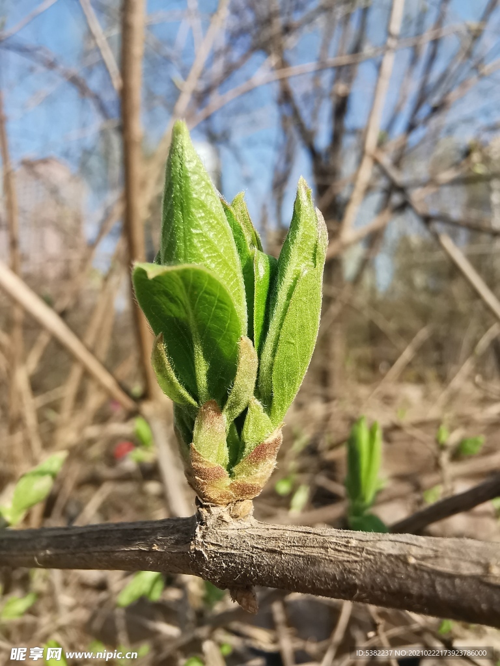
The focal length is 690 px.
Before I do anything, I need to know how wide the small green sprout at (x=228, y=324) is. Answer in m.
0.018 m
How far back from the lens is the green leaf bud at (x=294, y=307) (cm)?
7.2 cm
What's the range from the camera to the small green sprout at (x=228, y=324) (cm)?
7.2 cm
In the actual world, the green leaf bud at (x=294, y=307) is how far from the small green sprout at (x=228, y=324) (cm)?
0.7 cm
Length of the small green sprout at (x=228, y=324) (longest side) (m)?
0.041 m
